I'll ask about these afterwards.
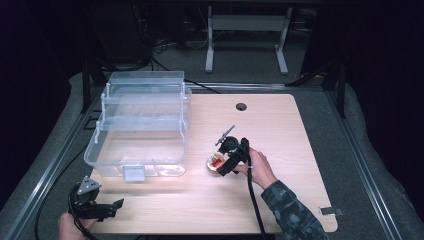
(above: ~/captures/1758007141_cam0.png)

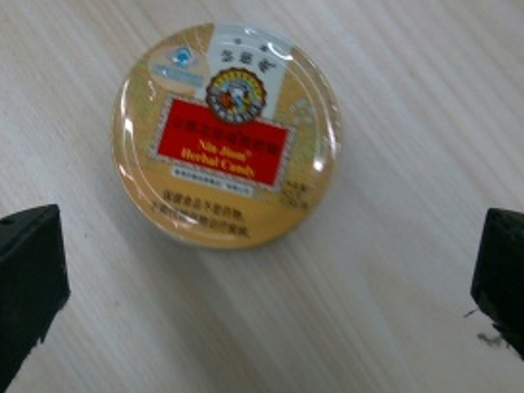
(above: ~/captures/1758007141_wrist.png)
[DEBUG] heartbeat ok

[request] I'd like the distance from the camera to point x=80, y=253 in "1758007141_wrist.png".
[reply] 5.5 inches.
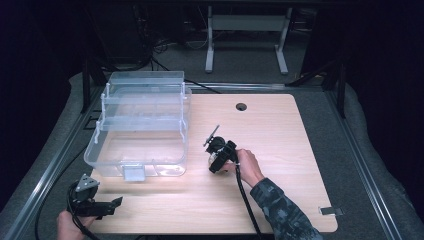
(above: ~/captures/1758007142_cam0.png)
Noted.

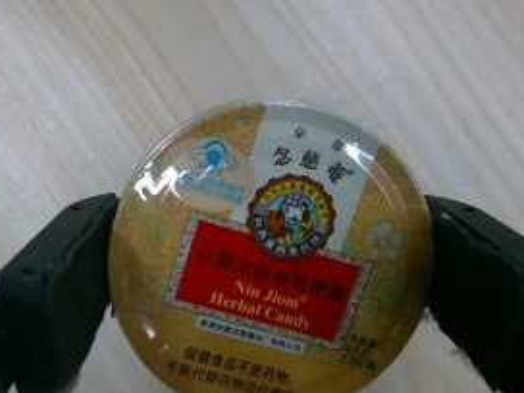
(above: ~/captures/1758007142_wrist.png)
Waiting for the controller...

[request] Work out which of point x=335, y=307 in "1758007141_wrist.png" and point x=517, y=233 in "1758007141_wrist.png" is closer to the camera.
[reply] Point x=517, y=233 in "1758007141_wrist.png".
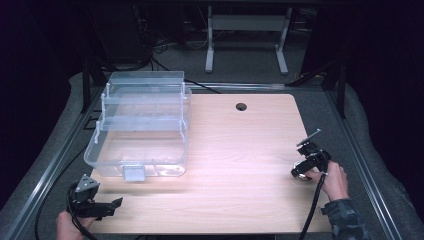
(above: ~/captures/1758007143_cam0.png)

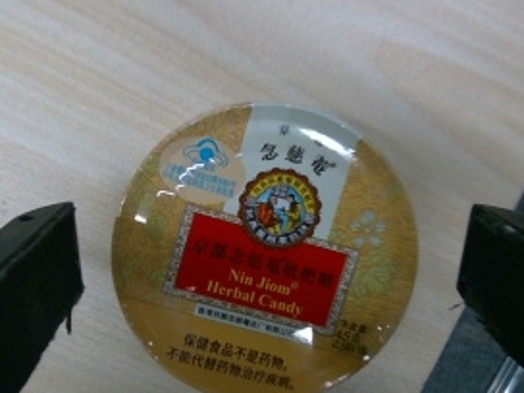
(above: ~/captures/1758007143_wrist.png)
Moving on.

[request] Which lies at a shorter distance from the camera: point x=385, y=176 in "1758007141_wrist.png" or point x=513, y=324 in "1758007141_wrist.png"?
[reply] Point x=513, y=324 in "1758007141_wrist.png".
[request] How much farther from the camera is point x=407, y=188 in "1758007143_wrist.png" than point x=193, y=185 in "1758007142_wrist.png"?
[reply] 1.9 inches.
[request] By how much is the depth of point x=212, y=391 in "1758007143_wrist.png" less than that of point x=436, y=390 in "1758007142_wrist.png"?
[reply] 1.5 inches.
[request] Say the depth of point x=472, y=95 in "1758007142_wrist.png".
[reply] 5.5 inches.
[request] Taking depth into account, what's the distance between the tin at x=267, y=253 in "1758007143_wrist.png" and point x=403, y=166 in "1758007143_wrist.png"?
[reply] 2.0 inches.
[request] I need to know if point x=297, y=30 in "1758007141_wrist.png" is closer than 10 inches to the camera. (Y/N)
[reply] Y.
